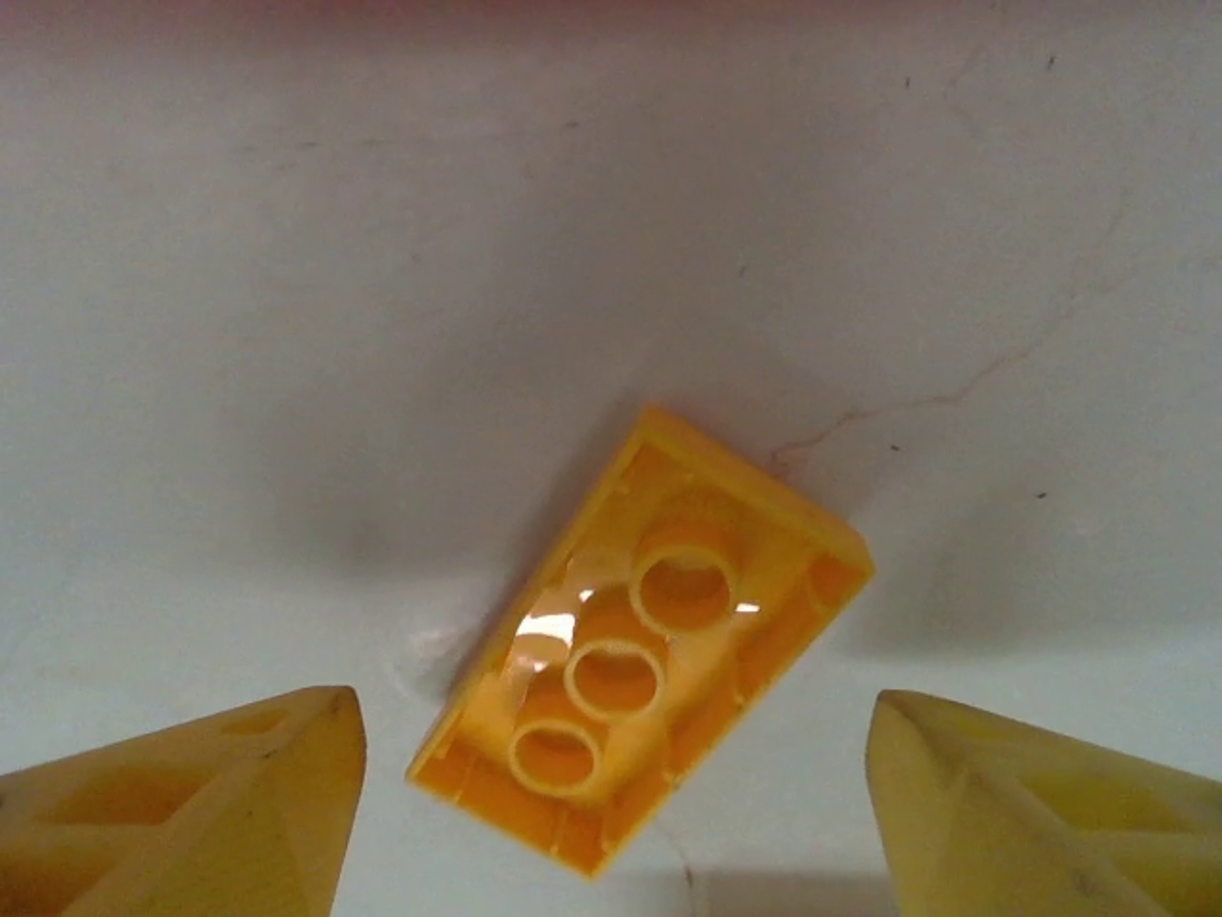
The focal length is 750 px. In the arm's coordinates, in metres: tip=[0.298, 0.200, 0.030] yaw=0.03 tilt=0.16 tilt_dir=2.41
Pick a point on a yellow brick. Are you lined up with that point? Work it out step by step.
Yellow brick: pixel (640, 640)
Spot straight below the gripper: (620, 713)
Gap right in the picture ≈ 0.002 m
Gap up in the picture ≈ 0.012 m
Picture right, in the arm's axes = (cos(yaw), sin(yaw)) = (cos(0.03), sin(0.03)) = (1.000, 0.030)
Picture up, in the arm's axes = (-sin(yaw), cos(yaw)) = (-0.030, 1.000)
Move = gap right · picture right + gap up · picture up = 0.002 · (1.000, 0.030) + 0.012 · (-0.030, 1.000) = (0.002, 0.012) m
Goal = tip + move = (0.298, 0.200) + (0.002, 0.012) = (0.300, 0.212) m
Distance to move = √(0.002² + 0.012²) = 0.012 m
Lined up (within 0.02 m)? 0.012 < 0.02, so yes
